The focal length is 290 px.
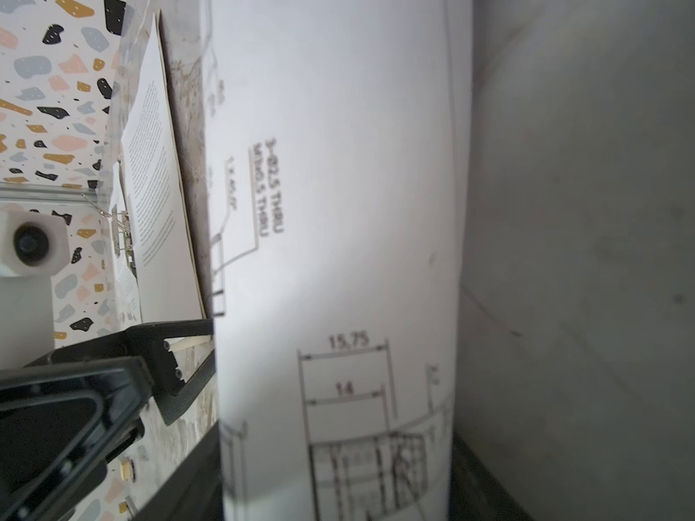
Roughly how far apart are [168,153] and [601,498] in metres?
0.34

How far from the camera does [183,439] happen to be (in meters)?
0.30

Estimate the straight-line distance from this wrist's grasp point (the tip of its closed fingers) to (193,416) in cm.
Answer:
24.0

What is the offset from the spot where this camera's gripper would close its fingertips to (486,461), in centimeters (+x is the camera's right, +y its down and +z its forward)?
(4.6, 0.4, -0.9)

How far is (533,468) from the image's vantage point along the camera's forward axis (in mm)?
77

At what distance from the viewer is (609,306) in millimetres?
65

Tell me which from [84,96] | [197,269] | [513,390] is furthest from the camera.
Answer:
[84,96]

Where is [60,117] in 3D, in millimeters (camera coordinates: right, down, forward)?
(-568, -264, 542)

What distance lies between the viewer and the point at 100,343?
163mm

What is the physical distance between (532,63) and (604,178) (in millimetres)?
30

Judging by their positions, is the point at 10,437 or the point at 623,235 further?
the point at 10,437

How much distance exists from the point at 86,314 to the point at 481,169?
3.132 feet

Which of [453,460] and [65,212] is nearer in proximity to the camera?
[453,460]

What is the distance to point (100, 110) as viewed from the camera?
0.55 meters

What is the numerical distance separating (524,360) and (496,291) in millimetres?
17

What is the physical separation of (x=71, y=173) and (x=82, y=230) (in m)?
0.14

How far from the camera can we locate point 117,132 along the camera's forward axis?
48.0cm

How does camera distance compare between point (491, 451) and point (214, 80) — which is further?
point (491, 451)

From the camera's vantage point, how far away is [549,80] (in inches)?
2.73

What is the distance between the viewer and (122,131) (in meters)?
0.44

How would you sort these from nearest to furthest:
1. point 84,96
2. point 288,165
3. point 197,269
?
1. point 288,165
2. point 197,269
3. point 84,96

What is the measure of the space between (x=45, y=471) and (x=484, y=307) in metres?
0.14

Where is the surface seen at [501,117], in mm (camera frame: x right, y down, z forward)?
(39, -34, 77)

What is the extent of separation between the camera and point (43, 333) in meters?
0.15

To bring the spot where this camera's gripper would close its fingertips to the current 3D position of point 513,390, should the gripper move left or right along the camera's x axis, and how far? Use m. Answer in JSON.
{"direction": "right", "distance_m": 0.050}

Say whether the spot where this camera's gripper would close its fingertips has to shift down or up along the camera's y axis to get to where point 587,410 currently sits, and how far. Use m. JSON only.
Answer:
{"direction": "up", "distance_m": 0.018}

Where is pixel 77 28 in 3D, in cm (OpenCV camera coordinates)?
(-40.9, -32.9, 41.5)
